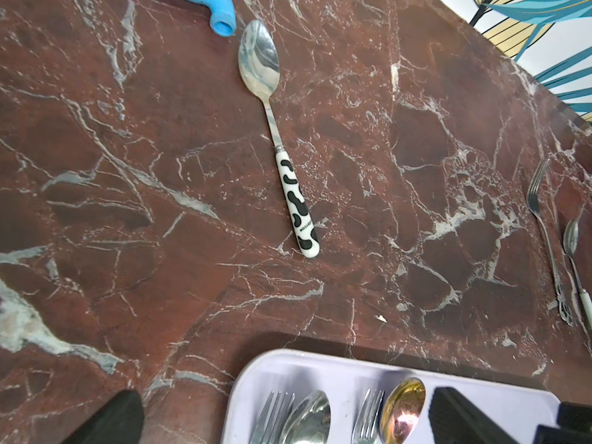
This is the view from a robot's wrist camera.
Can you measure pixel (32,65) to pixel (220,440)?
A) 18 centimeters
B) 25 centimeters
B) 25 centimeters
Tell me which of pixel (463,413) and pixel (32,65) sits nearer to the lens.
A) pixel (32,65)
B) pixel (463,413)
B) pixel (463,413)
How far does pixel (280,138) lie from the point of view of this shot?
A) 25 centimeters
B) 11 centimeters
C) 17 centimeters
A) 25 centimeters
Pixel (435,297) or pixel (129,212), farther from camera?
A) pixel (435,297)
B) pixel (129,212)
A) pixel (435,297)
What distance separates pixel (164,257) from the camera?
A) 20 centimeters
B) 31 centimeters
A) 20 centimeters
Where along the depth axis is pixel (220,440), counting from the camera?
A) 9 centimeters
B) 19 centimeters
B) 19 centimeters
